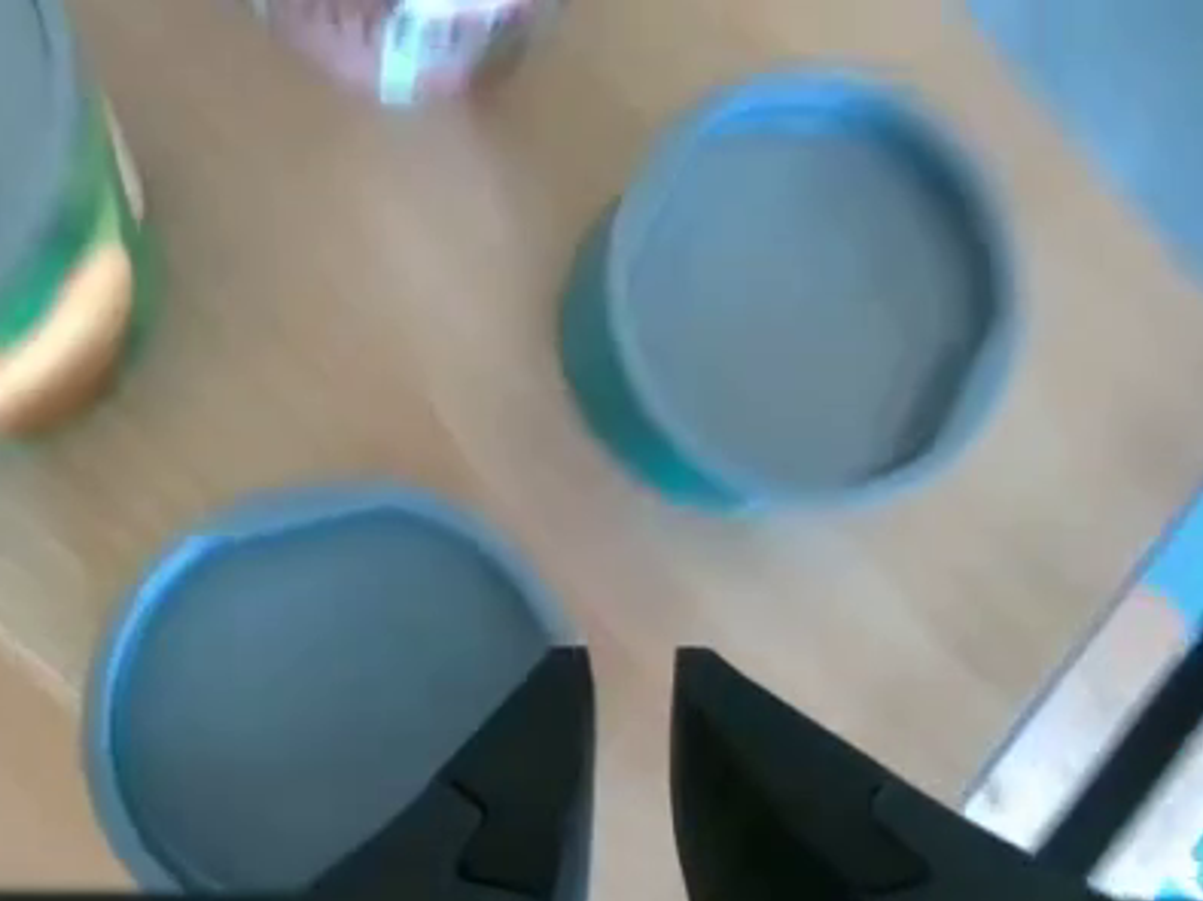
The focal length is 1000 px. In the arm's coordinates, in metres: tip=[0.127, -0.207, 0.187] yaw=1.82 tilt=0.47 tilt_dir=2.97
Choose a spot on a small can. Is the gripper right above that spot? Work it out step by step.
Small can: at (409, 50)
Spot straight below the gripper: (515, 681)
Gap right in the picture ≈ -0.021 m
Gap up in the picture ≈ 0.097 m
Picture right, in the arm's axes = (cos(yaw), sin(yaw)) = (cos(1.82), sin(1.82)) = (-0.247, 0.969)
Picture up, in the arm's axes = (-sin(yaw), cos(yaw)) = (-0.969, -0.247)
Move = gap right × picture right + gap up × picture up = -0.021 × (-0.247, 0.969) + 0.097 × (-0.969, -0.247) = (-0.089, -0.044) m
Target = tip + move = (0.127, -0.207) + (-0.089, -0.044) = (0.038, -0.251) m
Distance to move = √((-0.089)² + (-0.044)²) = 0.099 m
Lined up (within 0.02 m)? 0.099 ≥ 0.02, so no
